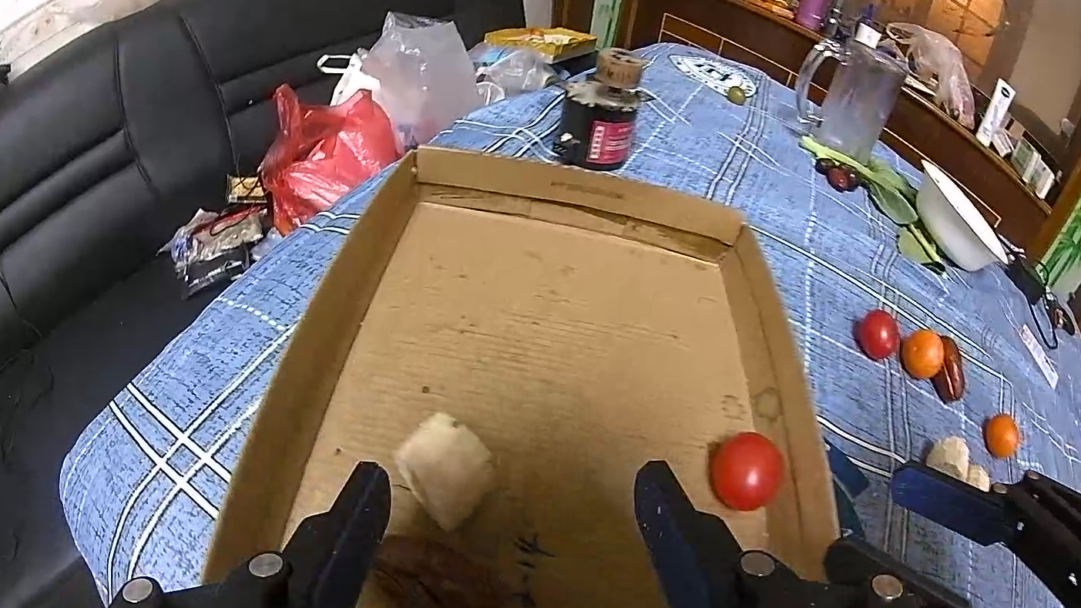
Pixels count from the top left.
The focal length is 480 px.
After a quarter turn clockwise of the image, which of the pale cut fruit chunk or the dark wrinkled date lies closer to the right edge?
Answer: the pale cut fruit chunk
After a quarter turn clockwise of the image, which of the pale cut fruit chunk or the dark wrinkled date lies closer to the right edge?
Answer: the pale cut fruit chunk
